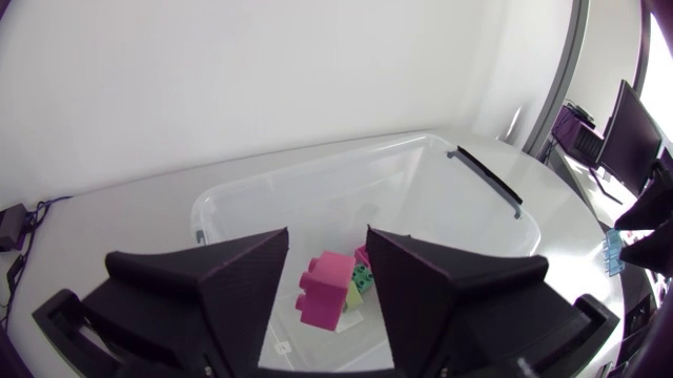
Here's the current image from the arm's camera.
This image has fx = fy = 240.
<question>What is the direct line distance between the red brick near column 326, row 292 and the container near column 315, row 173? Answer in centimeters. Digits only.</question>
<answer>13.0</answer>
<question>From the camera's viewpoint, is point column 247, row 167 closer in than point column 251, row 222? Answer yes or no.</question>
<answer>no</answer>
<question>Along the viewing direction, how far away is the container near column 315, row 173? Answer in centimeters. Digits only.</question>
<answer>21.6</answer>
